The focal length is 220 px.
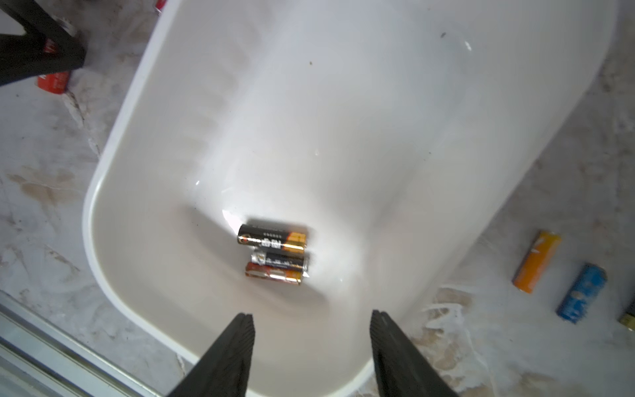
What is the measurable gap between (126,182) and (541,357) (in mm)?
306

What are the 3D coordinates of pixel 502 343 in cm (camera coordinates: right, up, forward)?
(14.8, -10.6, 17.3)

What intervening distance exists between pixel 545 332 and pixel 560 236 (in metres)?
0.070

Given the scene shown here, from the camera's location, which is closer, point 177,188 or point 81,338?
point 177,188

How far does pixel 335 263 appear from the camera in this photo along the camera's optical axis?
0.171m

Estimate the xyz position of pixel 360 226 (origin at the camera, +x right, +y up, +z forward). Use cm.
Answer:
(3.6, -2.0, 16.6)

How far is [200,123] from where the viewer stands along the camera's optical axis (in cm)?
14.6

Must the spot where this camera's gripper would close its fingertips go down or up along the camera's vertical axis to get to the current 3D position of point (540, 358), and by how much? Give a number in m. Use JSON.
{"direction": "down", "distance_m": 0.066}

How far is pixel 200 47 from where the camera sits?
0.376 ft

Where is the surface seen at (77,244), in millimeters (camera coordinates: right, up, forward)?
(-199, -38, 188)

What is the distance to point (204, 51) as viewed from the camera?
118 millimetres

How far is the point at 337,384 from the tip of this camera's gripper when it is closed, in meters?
0.047

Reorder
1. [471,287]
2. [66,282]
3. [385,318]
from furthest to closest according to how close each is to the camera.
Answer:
[66,282] → [471,287] → [385,318]

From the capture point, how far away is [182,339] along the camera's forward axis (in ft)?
0.390

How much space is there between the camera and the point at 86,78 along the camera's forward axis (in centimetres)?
16.8

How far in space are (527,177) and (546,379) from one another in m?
0.151

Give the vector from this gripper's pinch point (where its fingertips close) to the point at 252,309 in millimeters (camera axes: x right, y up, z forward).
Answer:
(-43, -24, 63)

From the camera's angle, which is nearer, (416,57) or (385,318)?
(385,318)

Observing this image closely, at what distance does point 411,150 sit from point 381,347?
11.8 centimetres

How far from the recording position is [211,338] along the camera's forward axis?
4.99 inches

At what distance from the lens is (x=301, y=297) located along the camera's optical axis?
0.571ft

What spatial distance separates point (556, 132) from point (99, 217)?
0.917 feet

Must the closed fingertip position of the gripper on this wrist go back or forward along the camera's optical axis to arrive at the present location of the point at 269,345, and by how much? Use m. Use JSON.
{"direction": "forward", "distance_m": 0.045}

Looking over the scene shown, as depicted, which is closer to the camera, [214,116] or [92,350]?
[214,116]

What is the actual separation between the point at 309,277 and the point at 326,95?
12.6cm

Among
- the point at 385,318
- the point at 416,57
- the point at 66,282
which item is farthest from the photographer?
the point at 66,282

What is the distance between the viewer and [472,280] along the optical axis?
0.168 metres
